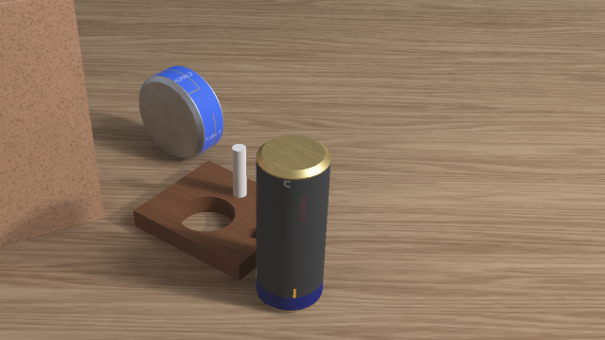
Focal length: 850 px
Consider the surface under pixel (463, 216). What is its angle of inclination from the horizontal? Approx. 0°
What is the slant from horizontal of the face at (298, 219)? Approx. 90°
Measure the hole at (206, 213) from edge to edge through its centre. Approx. 49 millimeters
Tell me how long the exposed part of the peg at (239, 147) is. Approx. 49 millimeters
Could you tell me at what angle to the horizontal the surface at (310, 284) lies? Approx. 90°
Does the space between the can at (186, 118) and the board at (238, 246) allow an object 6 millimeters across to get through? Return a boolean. True
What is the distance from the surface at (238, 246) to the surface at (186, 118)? Approx. 152 millimeters
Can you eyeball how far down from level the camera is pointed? Approx. 35°
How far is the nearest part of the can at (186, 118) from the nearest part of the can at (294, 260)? Approx. 156 millimeters
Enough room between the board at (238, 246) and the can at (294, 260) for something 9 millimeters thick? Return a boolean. True
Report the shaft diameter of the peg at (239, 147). Approx. 12 millimeters
